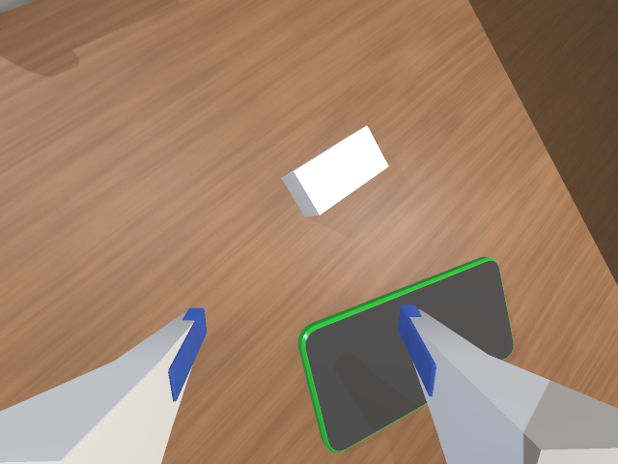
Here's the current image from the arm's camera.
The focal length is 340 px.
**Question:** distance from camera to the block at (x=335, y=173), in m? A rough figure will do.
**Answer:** roughly 0.18m

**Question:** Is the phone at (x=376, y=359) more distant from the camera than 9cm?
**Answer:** yes

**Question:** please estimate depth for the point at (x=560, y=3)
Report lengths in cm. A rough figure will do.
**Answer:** roughly 146cm

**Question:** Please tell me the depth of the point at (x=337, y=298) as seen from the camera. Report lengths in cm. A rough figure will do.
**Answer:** roughly 20cm

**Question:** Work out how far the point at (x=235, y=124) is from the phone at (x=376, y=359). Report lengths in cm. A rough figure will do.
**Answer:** roughly 15cm

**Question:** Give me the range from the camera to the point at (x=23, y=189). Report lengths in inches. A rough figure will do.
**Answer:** roughly 6in

